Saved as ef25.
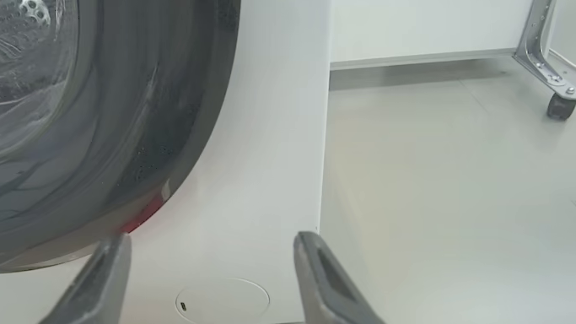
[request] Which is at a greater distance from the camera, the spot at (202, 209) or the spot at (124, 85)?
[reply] The spot at (202, 209)
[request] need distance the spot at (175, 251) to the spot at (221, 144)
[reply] 14 centimeters
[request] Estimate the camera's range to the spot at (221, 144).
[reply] 36 centimeters
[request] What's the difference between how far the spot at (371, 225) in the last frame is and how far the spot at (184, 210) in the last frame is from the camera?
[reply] 35 centimeters
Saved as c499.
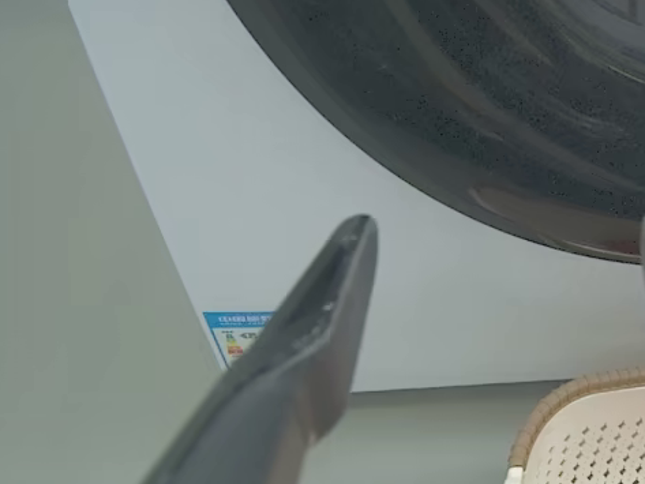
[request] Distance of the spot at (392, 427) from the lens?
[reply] 54 centimeters
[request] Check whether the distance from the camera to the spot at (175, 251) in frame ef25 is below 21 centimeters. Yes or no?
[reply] No
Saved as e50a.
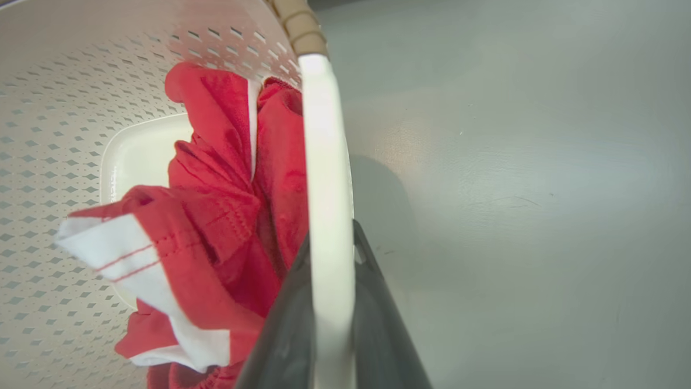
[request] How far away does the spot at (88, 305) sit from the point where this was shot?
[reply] 24 centimeters
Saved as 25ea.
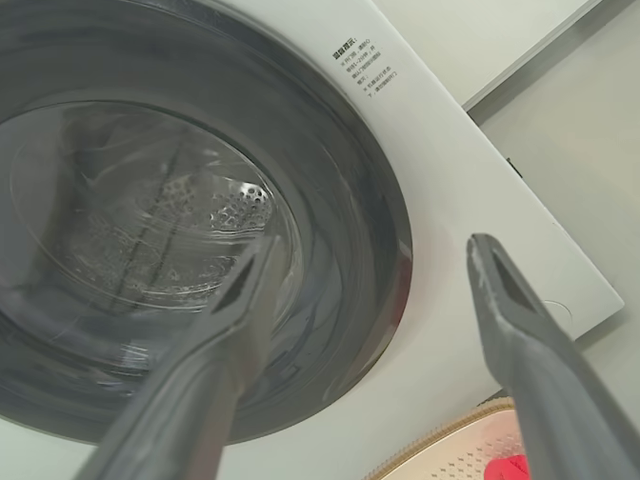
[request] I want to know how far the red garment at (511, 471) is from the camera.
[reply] 48 centimeters
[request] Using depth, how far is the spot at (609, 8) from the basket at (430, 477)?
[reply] 115 centimeters
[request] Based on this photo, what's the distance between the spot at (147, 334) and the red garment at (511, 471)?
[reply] 43 centimeters
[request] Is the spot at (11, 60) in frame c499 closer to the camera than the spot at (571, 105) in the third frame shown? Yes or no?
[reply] No
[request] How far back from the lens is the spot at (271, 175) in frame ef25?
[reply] 39 centimeters
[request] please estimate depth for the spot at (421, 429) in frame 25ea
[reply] 63 centimeters
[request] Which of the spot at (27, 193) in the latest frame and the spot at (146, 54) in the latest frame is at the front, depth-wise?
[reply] The spot at (146, 54) in the latest frame
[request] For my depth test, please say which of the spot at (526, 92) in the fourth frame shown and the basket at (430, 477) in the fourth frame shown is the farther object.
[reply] The spot at (526, 92) in the fourth frame shown
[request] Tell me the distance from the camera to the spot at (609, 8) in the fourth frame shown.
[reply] 106 centimeters
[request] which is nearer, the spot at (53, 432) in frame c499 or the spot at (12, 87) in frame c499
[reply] The spot at (53, 432) in frame c499
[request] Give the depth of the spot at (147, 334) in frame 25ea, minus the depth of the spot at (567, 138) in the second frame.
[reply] 24 centimeters
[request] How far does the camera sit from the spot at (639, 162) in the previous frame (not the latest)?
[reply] 19 centimeters
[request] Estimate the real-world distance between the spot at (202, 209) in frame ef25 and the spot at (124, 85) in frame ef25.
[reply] 14 centimeters
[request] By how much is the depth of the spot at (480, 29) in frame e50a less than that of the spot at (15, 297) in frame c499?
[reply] 42 centimeters
